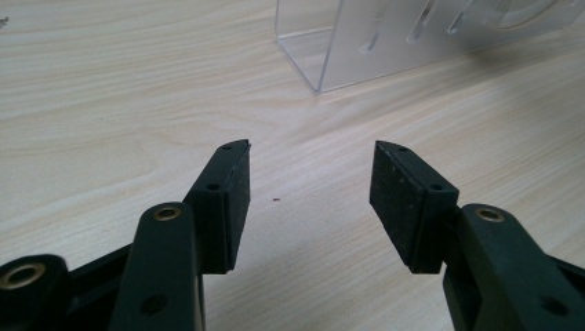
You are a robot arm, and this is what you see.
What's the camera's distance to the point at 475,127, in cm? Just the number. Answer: 20.1
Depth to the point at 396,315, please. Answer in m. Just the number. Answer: 0.126
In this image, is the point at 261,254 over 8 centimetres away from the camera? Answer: Yes
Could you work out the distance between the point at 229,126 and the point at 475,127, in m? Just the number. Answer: 0.162
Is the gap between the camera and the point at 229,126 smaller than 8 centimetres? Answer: No
